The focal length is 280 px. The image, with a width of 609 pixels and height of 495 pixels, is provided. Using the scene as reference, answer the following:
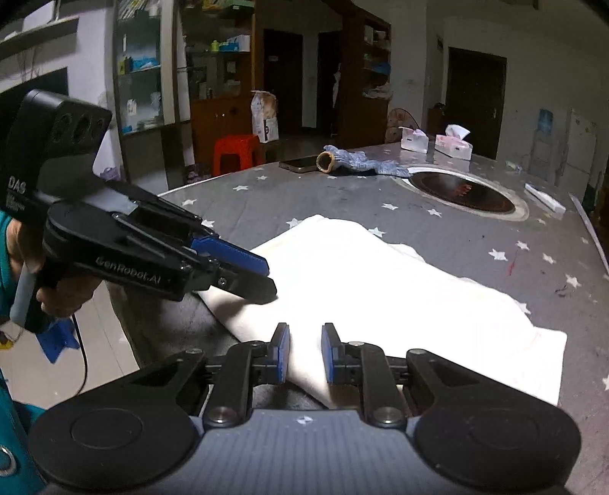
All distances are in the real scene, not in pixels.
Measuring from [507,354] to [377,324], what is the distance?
9.0 centimetres

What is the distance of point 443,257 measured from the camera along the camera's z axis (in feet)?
0.902

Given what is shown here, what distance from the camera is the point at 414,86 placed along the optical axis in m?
3.367

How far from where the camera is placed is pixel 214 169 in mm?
1958

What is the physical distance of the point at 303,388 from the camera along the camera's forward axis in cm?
13.8

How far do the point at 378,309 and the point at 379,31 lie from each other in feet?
14.832

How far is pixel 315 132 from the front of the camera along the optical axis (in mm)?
4673

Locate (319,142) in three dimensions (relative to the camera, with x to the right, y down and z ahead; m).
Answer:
(0.238, -1.852, 4.076)

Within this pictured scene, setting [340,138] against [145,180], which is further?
[340,138]

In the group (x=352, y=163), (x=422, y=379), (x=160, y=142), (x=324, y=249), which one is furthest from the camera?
(x=160, y=142)

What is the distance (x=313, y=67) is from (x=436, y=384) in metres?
5.373

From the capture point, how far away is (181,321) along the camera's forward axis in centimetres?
19.5

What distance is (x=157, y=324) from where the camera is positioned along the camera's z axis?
19.0 cm

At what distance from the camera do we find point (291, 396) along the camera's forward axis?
141mm

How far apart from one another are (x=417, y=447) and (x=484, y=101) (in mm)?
5179

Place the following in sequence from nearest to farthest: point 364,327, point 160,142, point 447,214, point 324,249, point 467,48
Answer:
point 364,327
point 324,249
point 447,214
point 160,142
point 467,48

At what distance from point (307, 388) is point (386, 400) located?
8.2cm

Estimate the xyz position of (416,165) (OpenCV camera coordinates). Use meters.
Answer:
(0.277, -0.241, 0.629)

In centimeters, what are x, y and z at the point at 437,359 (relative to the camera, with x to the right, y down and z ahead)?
(4.3, 3.1, 8.0)

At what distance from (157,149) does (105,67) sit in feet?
2.458

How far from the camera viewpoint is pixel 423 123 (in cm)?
363.6

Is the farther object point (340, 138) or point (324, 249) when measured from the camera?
point (340, 138)
